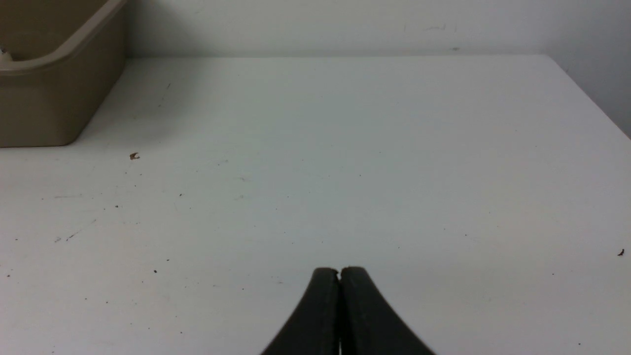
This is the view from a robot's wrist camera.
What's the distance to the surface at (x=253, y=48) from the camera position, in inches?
Somewhere near 21.8in.
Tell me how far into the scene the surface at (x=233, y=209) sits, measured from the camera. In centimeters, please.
I'd estimate 34.1cm.
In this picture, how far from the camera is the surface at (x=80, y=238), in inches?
About 12.5in from the camera.
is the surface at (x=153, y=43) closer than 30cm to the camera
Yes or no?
no
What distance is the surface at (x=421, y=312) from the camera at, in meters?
The camera is 0.272m from the surface at (x=421, y=312).
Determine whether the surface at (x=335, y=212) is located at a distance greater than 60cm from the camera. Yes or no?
no
